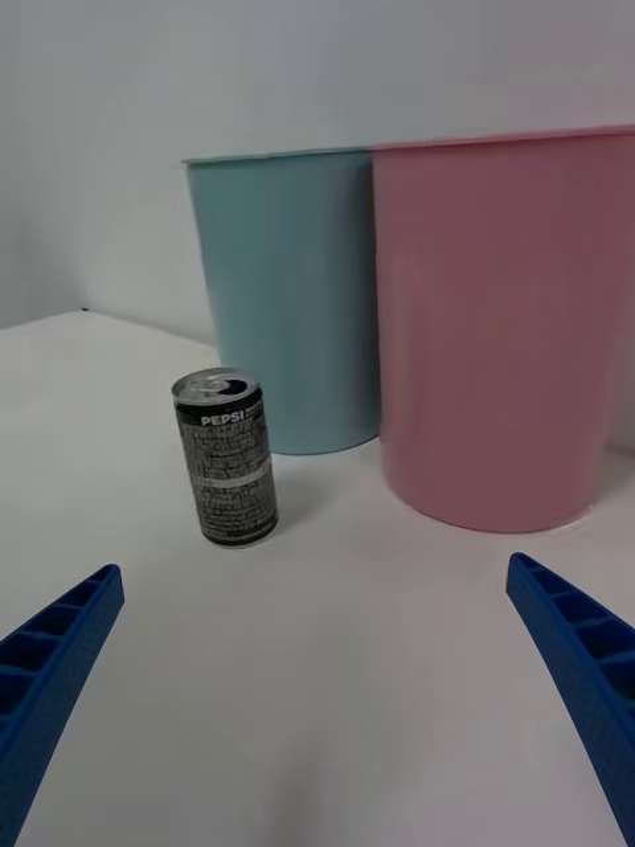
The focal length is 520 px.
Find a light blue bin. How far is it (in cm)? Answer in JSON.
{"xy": [283, 298], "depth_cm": 36.5}
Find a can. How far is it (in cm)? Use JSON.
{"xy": [225, 459], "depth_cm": 29.9}
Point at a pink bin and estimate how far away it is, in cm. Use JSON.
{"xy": [508, 319], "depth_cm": 25.7}
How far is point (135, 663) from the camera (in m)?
0.257
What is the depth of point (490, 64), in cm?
35.2
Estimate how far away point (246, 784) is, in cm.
20.4
